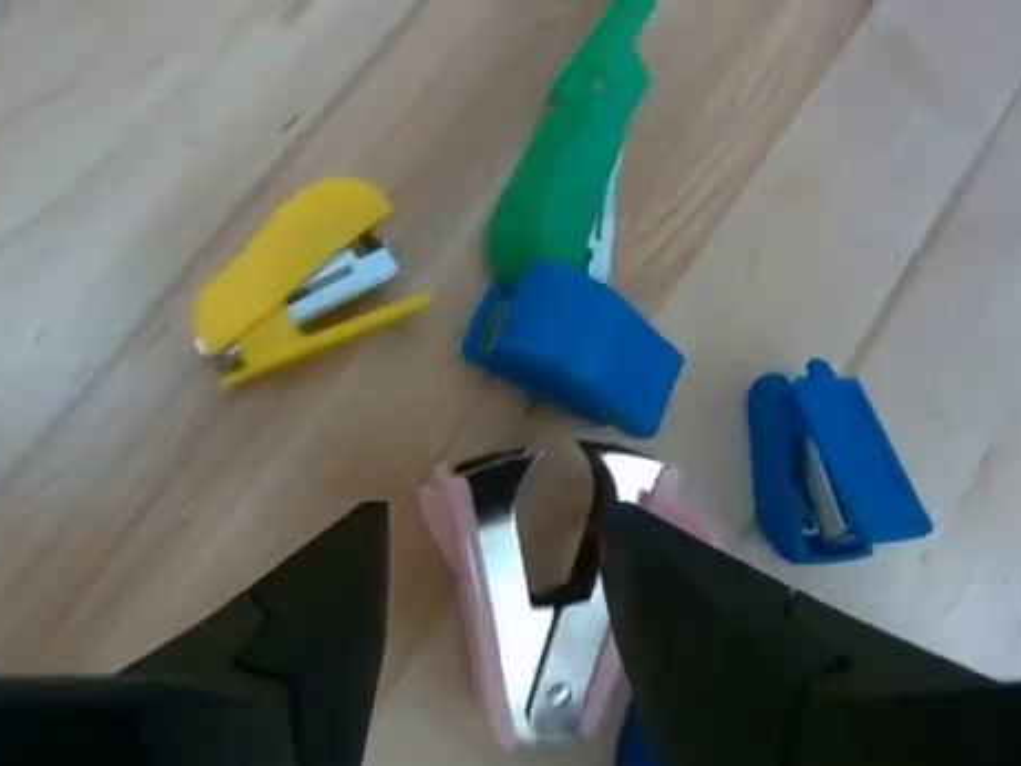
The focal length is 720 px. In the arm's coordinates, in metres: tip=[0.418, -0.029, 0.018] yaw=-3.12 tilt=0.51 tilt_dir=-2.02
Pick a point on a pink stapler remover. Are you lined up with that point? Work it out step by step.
Pink stapler remover: at (532, 605)
Spot straight below the gripper: (476, 525)
Error right in the picture: about 0.012 m
Error up in the picture: about -0.014 m
Picture right, in the arm's axes = (cos(yaw), sin(yaw)) = (cos(-3.12), sin(-3.12)) = (-1.000, -0.022)
Picture up, in the arm's axes = (-sin(yaw), cos(yaw)) = (0.022, -1.000)
Move = error right * picture right + error up * picture up = 0.012 * (-1.000, -0.022) + (-0.014) * (0.022, -1.000) = (-0.012, 0.014) m
Target = tip + move = (0.418, -0.029) + (-0.012, 0.014) = (0.406, -0.015) m
Distance to move = sqrt((-0.012)^2 + 0.014^2) = 0.018 m
Lined up (within 0.02 m)? 0.018 < 0.02, so yes
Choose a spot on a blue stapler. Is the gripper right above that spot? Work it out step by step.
Blue stapler: at (574, 353)
Spot straight below the gripper: (476, 525)
Error right in the picture: about 0.016 m
Error up in the picture: about 0.029 m
Picture right, in the arm's axes = (cos(yaw), sin(yaw)) = (cos(-3.12), sin(-3.12)) = (-1.000, -0.022)
Picture up, in the arm's axes = (-sin(yaw), cos(yaw)) = (0.022, -1.000)
Move = error right * picture right + error up * picture up = 0.016 * (-1.000, -0.022) + 0.029 * (0.022, -1.000) = (-0.015, -0.029) m
Target = tip + move = (0.418, -0.029) + (-0.015, -0.029) = (0.403, -0.058) m
Distance to move = sqrt((-0.015)^2 + (-0.029)^2) = 0.033 m
Lined up (within 0.02 m)? 0.033 >= 0.02, so no
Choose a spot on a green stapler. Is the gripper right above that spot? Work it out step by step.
Green stapler: at (574, 145)
Spot straight below the gripper: (476, 525)
Error right in the picture: about 0.020 m
Error up in the picture: about 0.070 m
Picture right, in the arm's axes = (cos(yaw), sin(yaw)) = (cos(-3.12), sin(-3.12)) = (-1.000, -0.022)
Picture up, in the arm's axes = (-sin(yaw), cos(yaw)) = (0.022, -1.000)
Move = error right * picture right + error up * picture up = 0.020 * (-1.000, -0.022) + 0.070 * (0.022, -1.000) = (-0.018, -0.070) m
Target = tip + move = (0.418, -0.029) + (-0.018, -0.070) = (0.400, -0.099) m
Distance to move = sqrt((-0.018)^2 + (-0.070)^2) = 0.072 m
Lined up (within 0.02 m)? 0.072 >= 0.02, so no
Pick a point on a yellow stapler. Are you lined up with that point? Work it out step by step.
Yellow stapler: at (302, 275)
Spot straight below the gripper: (476, 525)
Error right in the picture: about -0.029 m
Error up in the picture: about 0.041 m
Picture right, in the arm's axes = (cos(yaw), sin(yaw)) = (cos(-3.12), sin(-3.12)) = (-1.000, -0.022)
Picture up, in the arm's axes = (-sin(yaw), cos(yaw)) = (0.022, -1.000)
Move = error right * picture right + error up * picture up = -0.029 * (-1.000, -0.022) + 0.041 * (0.022, -1.000) = (0.030, -0.040) m
Target = tip + move = (0.418, -0.029) + (0.030, -0.040) = (0.448, -0.069) m
Distance to move = sqrt(0.030^2 + (-0.040)^2) = 0.050 m
Lined up (within 0.02 m)? 0.050 >= 0.02, so no
